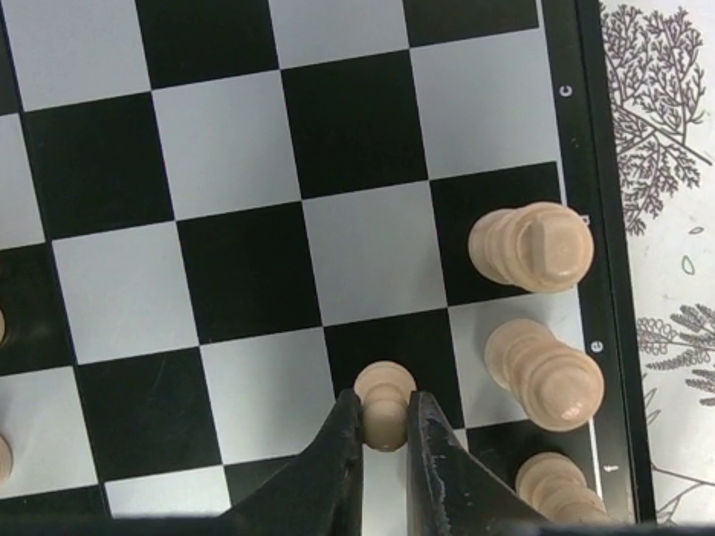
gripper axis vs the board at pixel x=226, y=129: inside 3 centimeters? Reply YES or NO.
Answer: NO
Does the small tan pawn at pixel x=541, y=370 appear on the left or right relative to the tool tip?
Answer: right
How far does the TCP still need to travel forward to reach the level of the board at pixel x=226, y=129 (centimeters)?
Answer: 6 centimeters
